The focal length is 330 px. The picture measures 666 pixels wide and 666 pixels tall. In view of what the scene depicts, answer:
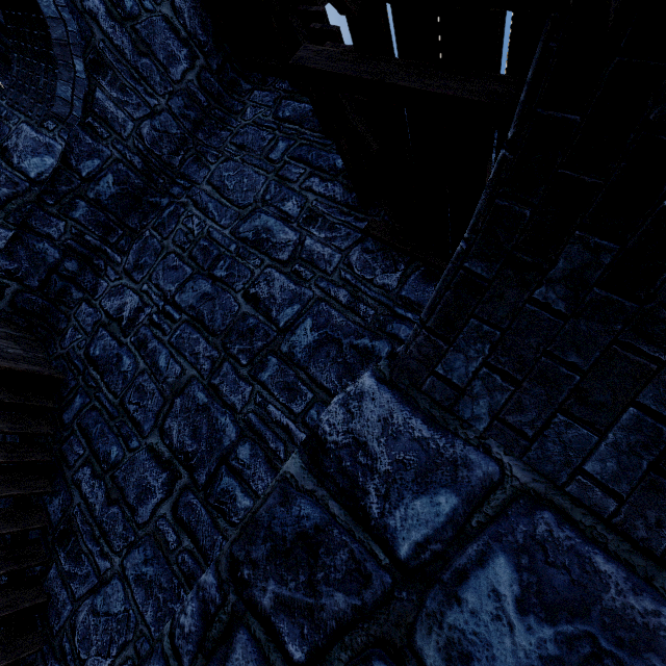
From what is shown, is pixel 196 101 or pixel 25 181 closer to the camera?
pixel 25 181

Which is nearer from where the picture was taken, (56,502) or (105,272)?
(56,502)

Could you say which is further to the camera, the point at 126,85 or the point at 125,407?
the point at 126,85

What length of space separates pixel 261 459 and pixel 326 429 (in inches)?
82.9

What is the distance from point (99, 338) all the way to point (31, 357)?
886mm

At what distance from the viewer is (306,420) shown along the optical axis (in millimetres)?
3529

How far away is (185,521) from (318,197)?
4234 millimetres

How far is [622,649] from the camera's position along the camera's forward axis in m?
1.14

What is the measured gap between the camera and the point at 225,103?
19.4 feet

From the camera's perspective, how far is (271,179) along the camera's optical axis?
4.94m

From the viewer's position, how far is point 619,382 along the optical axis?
1301 millimetres

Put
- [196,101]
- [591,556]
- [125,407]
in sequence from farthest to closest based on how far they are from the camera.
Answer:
[196,101]
[125,407]
[591,556]

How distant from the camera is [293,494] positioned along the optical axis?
171 centimetres

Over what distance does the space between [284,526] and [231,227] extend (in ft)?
14.1

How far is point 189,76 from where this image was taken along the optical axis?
217 inches

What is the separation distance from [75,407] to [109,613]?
2654mm

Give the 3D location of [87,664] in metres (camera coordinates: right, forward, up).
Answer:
(-2.57, 3.50, -3.48)

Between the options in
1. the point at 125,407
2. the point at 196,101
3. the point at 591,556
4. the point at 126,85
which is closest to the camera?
the point at 591,556

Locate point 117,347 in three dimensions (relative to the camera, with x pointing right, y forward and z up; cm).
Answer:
(-319, 493, -21)

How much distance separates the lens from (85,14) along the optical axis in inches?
170

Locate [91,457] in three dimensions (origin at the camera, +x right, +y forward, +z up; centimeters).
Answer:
(-320, 441, -165)

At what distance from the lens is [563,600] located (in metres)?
1.23

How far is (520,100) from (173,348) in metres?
4.49
